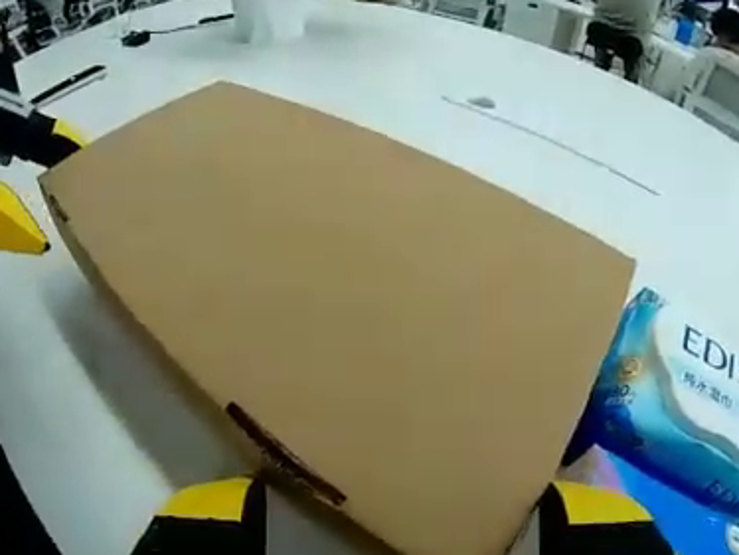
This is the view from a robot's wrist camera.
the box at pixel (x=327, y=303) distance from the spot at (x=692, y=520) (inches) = 7
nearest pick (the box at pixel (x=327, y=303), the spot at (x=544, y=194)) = box at pixel (x=327, y=303)
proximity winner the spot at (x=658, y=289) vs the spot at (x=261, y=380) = spot at (x=261, y=380)
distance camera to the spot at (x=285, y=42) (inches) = 26
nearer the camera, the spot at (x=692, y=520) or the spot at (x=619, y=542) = spot at (x=619, y=542)
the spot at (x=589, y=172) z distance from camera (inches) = 15
